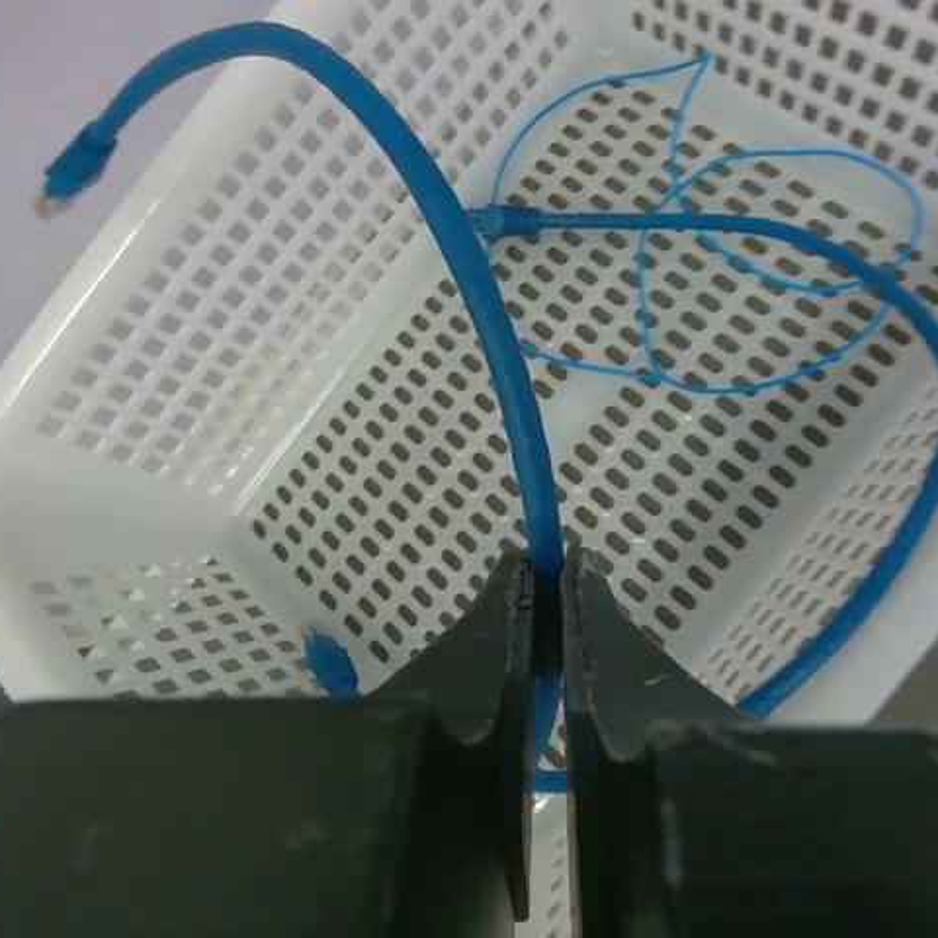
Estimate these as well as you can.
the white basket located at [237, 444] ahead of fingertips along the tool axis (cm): 13.4
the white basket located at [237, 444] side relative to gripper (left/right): left
